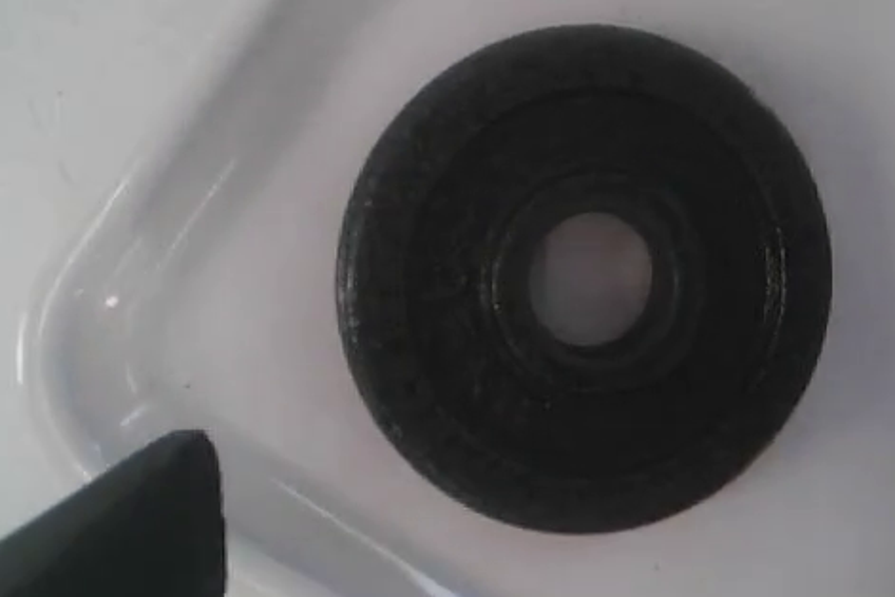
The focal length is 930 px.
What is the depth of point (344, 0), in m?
0.177
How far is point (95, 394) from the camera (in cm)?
16.9
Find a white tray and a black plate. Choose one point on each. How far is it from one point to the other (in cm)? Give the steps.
White tray: at (114, 346), depth ≈ 17.0 cm
Black plate: at (586, 274), depth ≈ 18.2 cm
Gap across the image ≈ 8.6 cm
Depth gap = 18.2 - 17.0 = 1.2 cm
Distance = sqrt(gap across the image^2 + depth gap^2) = sqrt(8.6^2 + 1.2^2) = 8.7 cm
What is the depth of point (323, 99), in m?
0.177
